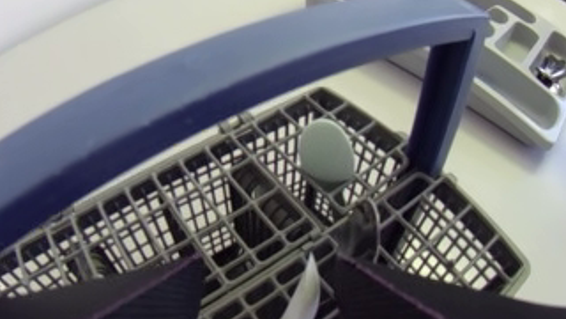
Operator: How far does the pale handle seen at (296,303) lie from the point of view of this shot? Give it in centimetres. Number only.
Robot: 13.5
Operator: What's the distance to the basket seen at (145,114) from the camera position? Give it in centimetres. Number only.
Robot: 6.3
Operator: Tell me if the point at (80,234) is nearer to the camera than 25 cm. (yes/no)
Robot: Yes.
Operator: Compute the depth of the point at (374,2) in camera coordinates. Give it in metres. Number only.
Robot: 0.098
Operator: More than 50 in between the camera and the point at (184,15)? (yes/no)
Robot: No.
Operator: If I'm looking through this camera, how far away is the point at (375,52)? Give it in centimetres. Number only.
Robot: 8.9
